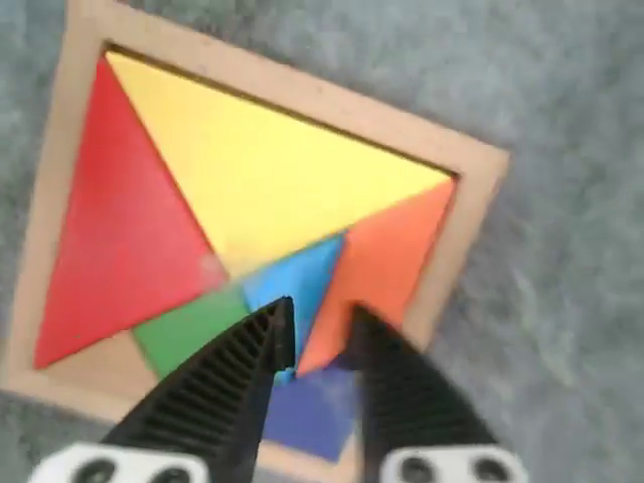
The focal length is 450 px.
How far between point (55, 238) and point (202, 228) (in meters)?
0.043

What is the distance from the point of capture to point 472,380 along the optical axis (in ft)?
0.486

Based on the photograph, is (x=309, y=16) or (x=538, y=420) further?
(x=538, y=420)

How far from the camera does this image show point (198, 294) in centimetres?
13.3

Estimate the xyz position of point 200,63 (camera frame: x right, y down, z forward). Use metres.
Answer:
(-0.034, -0.047, 0.120)

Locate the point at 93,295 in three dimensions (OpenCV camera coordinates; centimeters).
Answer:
(-7.0, 1.6, 13.3)

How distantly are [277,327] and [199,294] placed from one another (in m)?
0.031

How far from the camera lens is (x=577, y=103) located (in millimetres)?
127

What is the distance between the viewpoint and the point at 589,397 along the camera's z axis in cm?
14.9

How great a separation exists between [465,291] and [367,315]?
37 mm

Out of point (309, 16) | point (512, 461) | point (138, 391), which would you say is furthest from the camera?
point (138, 391)

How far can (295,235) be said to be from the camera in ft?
0.425

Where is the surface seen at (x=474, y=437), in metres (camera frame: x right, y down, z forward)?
(0.026, 0.035, 0.082)

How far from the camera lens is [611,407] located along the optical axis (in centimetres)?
15.0

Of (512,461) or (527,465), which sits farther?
(527,465)

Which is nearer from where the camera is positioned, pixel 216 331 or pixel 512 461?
pixel 512 461

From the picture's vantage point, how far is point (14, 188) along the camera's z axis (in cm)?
13.2

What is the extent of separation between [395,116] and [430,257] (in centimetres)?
4.1

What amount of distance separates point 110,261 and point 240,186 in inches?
1.72

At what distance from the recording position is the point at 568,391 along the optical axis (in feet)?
0.487

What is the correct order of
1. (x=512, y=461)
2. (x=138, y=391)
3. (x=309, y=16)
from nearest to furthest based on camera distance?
1. (x=512, y=461)
2. (x=309, y=16)
3. (x=138, y=391)

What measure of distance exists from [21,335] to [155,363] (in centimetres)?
4.1

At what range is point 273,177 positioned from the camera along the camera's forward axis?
0.126 m
